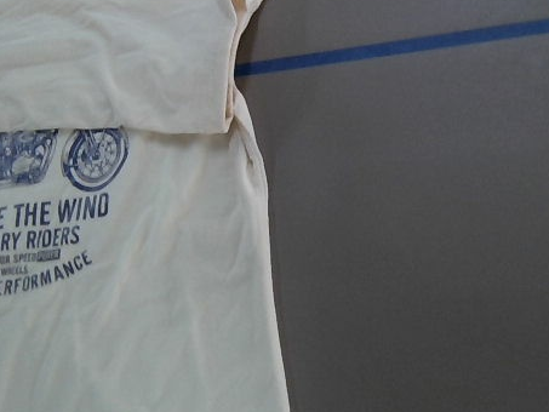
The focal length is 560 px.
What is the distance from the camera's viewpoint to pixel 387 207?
1.083 feet

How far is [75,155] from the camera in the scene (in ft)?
1.304

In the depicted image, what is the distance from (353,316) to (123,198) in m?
0.170

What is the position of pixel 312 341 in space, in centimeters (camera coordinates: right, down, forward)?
(2.2, 7.7, 32.3)

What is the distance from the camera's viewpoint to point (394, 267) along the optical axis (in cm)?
32.0

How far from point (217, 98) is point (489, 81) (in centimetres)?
17.0

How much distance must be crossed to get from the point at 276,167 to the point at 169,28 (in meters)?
0.130

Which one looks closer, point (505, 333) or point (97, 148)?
point (505, 333)

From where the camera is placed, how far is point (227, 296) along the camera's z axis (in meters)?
0.343

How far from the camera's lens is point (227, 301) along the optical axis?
1.122 ft

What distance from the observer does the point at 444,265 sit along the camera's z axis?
0.313 metres

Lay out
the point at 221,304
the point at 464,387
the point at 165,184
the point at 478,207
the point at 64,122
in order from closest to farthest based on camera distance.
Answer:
the point at 464,387
the point at 478,207
the point at 221,304
the point at 165,184
the point at 64,122

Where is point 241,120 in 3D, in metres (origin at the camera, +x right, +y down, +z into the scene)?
(-0.021, -0.056, 0.367)

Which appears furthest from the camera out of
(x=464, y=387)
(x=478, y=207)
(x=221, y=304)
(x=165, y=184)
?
(x=165, y=184)

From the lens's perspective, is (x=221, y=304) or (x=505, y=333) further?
(x=221, y=304)

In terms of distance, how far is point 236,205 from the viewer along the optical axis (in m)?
0.357

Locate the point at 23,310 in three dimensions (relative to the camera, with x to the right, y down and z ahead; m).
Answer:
(-0.162, 0.068, 0.376)

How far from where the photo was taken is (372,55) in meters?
0.358

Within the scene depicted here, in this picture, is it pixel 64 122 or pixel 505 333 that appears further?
pixel 64 122

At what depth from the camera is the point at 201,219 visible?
36.0 cm

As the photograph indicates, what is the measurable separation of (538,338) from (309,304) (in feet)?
0.410

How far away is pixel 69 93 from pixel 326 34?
187 mm

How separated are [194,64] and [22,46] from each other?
0.157 m
